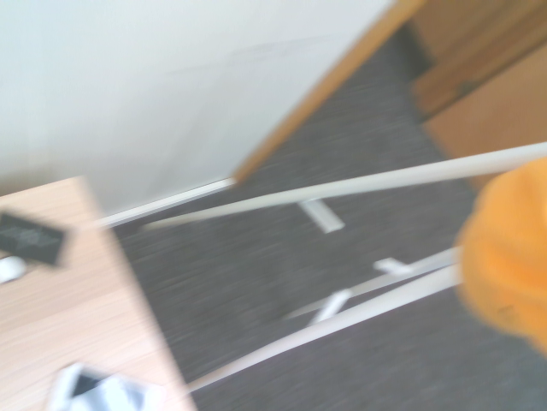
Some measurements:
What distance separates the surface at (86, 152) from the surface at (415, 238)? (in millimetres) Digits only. 1376
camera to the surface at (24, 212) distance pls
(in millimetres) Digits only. 700
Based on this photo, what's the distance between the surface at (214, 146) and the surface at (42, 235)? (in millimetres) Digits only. 627
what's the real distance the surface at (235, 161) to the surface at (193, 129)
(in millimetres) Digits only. 404
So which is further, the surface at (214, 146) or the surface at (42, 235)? surface at (214, 146)
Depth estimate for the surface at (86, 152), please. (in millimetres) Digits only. 963
